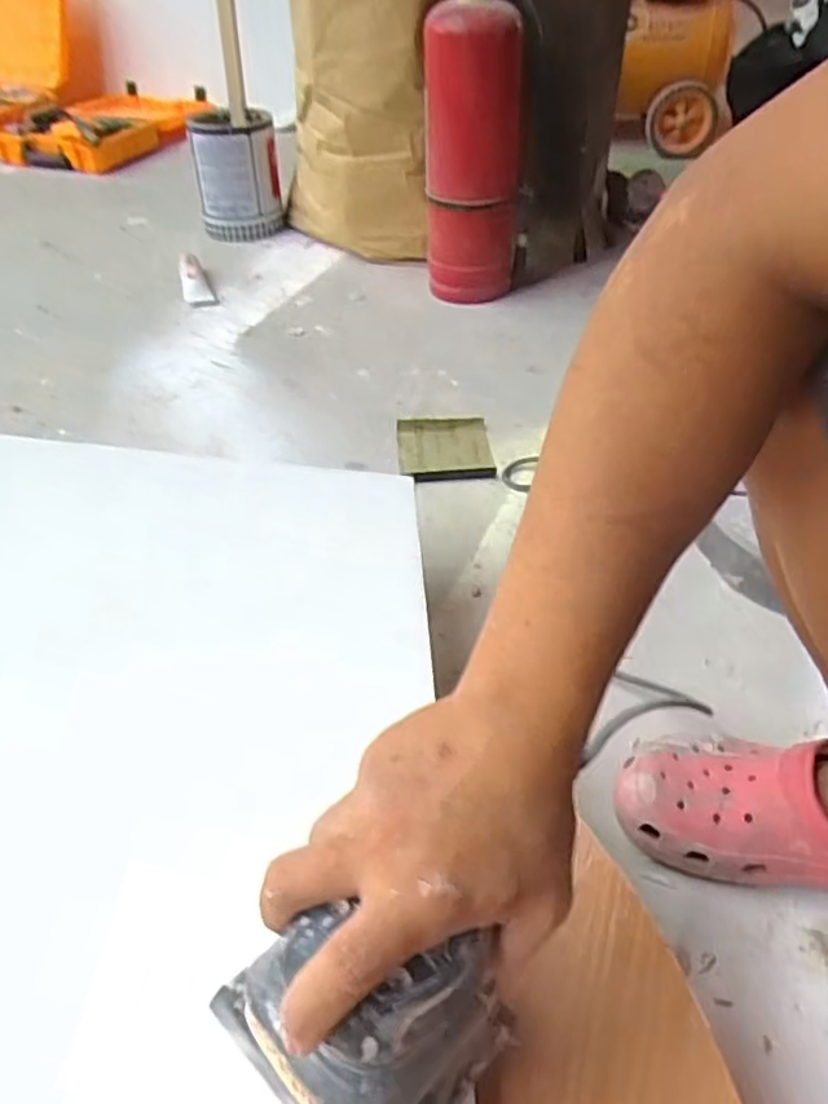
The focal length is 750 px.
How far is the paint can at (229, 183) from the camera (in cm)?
153.6
